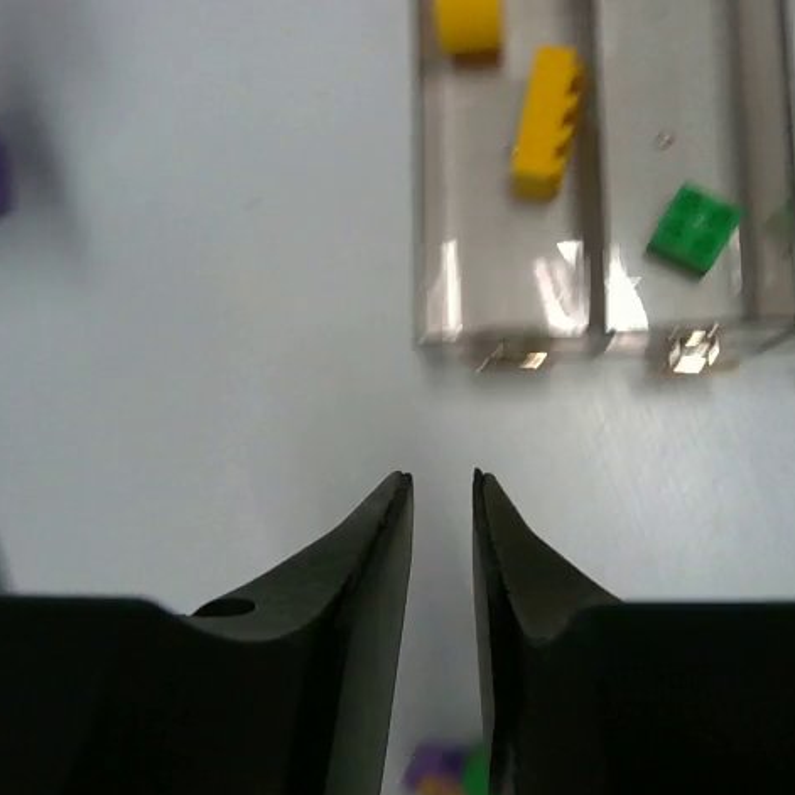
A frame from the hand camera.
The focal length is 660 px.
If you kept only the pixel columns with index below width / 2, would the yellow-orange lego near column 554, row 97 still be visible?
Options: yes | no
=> no
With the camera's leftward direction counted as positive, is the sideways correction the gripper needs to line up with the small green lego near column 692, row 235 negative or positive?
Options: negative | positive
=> negative
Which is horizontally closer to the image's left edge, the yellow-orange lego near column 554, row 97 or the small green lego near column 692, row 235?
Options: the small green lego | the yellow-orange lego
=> the yellow-orange lego
